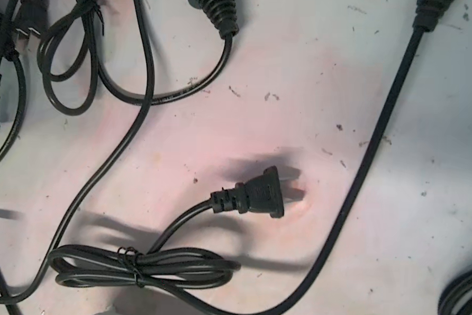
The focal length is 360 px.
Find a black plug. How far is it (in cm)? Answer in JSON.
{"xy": [254, 196], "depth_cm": 20.0}
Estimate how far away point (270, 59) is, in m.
0.225
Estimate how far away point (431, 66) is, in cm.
19.5
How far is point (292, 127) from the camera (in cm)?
21.7
